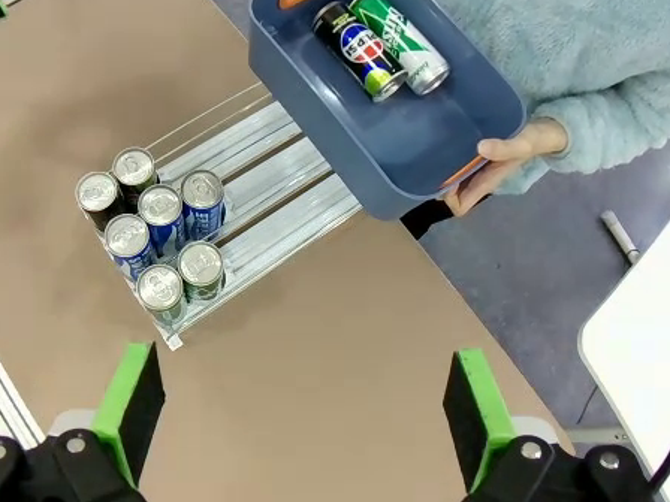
the black can at (353, 42) width (real): 0.049 meters
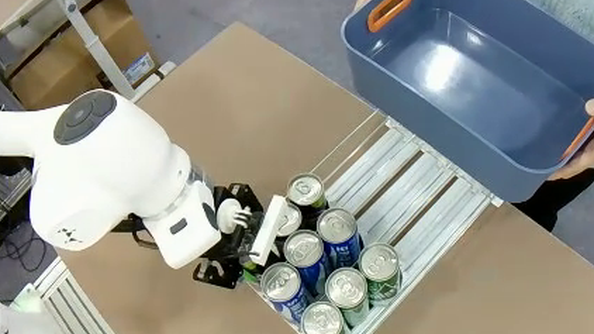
the green can at (379, 261) width (real): 0.044 meters
